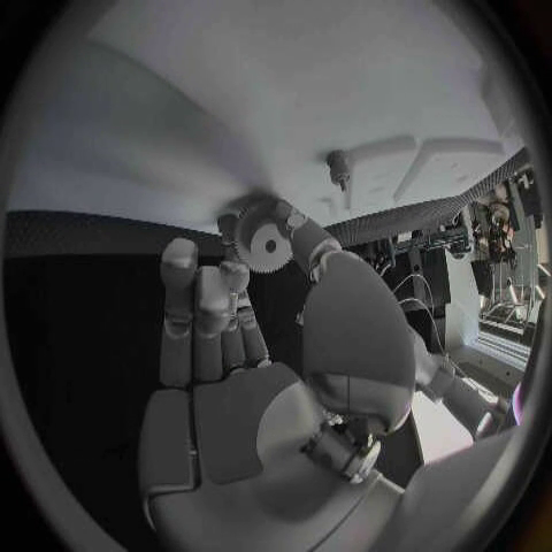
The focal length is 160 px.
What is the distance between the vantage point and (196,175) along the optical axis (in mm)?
83

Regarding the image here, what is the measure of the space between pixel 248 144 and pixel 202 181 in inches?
1.53

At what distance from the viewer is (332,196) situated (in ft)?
0.47

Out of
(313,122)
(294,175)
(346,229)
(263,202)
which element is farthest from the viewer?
(346,229)

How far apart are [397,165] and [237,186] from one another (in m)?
0.12

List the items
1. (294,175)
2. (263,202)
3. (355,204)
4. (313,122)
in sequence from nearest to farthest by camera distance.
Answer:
(313,122), (294,175), (263,202), (355,204)

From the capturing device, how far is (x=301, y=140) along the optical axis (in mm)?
74

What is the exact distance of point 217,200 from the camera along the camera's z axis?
4.63 inches

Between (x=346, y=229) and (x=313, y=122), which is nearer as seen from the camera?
(x=313, y=122)

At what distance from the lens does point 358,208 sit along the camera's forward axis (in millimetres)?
174

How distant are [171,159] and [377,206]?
0.23 metres

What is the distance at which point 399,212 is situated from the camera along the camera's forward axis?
222 millimetres

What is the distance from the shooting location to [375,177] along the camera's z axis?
0.330 ft

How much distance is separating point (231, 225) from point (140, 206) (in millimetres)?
82

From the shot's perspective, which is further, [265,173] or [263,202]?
[263,202]

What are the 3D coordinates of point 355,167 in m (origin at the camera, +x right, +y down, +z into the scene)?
(0.058, -0.059, 0.087)

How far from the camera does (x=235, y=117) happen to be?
54mm

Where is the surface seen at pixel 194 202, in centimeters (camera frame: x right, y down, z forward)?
(-6.2, -4.7, 11.1)

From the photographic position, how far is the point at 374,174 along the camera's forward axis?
9.5cm

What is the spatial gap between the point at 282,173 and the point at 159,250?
183 millimetres

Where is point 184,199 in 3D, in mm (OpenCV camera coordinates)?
(-67, -46, 102)

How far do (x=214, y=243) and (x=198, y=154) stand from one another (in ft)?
0.53

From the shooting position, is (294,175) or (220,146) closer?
(220,146)
